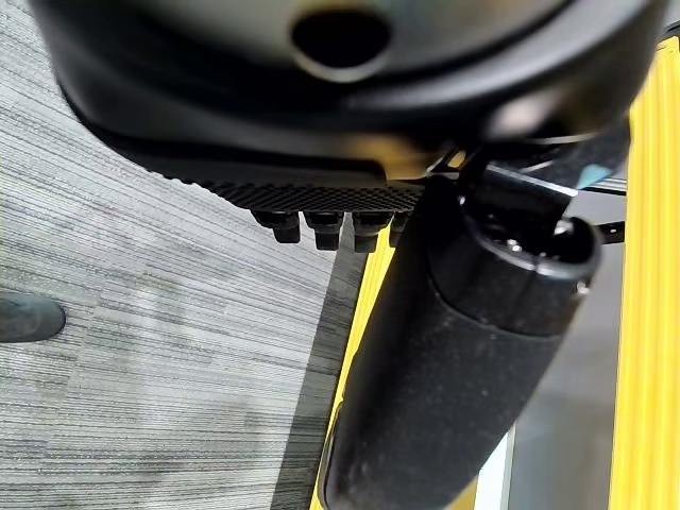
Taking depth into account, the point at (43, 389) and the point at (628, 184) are 0.788 m apart.
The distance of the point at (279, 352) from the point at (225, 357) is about 0.111 m.
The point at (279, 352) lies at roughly 0.674 m from the camera.
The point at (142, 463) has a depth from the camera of 0.516 m.
